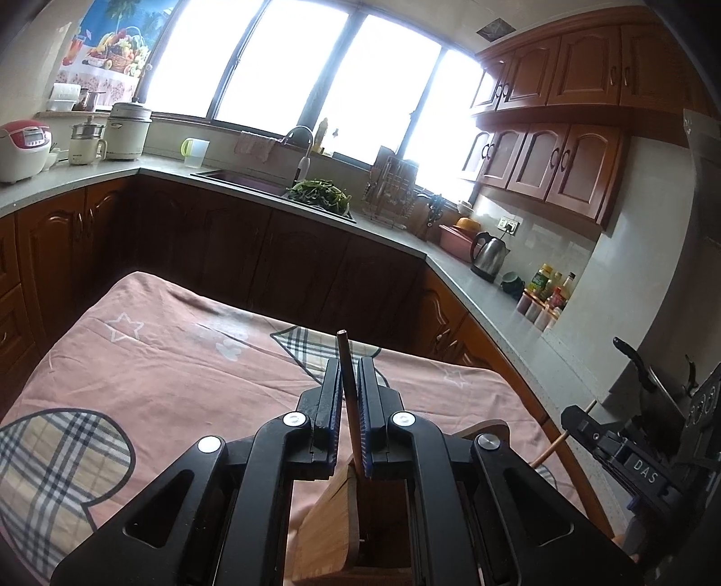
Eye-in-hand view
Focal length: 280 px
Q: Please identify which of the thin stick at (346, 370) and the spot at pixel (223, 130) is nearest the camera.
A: Closer: the thin stick at (346, 370)
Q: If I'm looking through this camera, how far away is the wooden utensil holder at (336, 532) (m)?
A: 0.11 metres.
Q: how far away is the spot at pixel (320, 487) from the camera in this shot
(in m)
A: 0.23 metres, roughly.
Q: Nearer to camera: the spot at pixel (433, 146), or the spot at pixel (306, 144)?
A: That's the spot at pixel (306, 144).
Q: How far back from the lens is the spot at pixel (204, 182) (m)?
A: About 1.01 metres.
